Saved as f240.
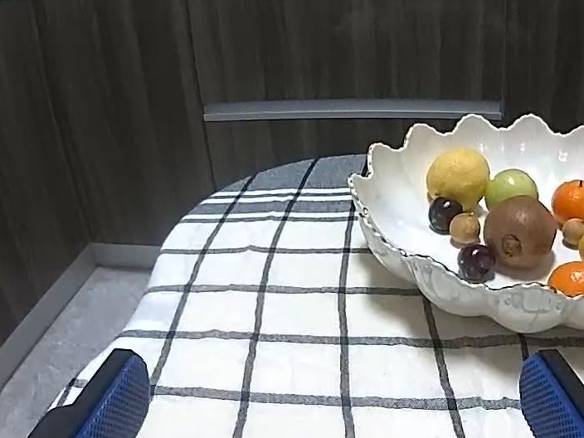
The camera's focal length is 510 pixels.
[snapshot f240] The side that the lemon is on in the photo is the right.
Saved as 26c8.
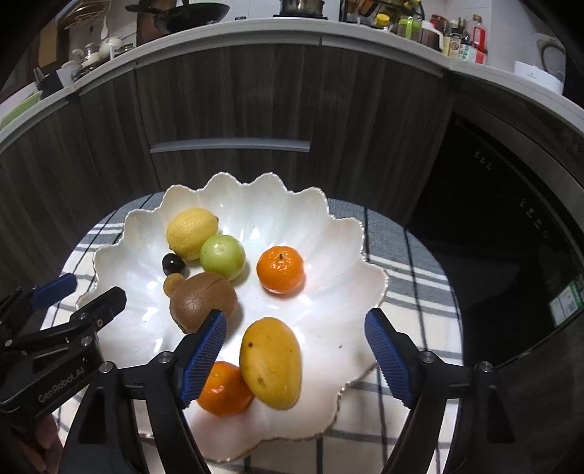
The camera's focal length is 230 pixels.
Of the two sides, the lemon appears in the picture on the left.
